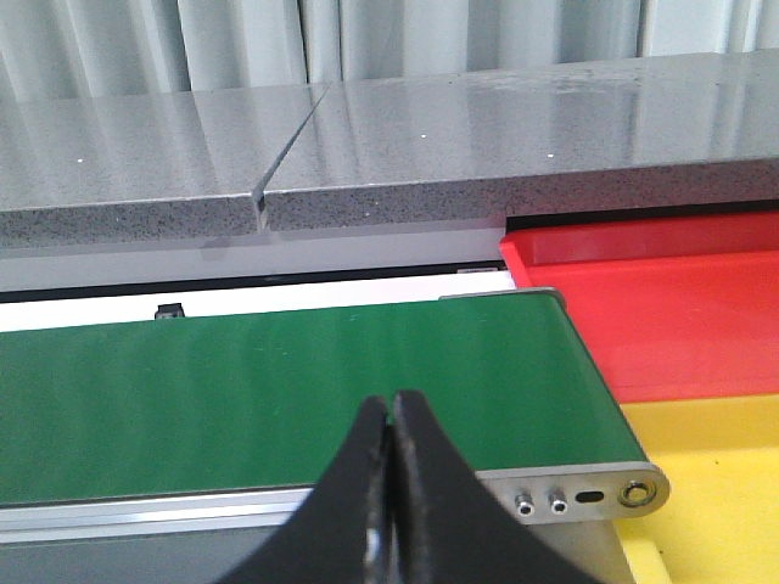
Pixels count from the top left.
The straight-line distance between the gripper tips and the red tray @ (x=672, y=298) is four hundred forty-four millimetres.
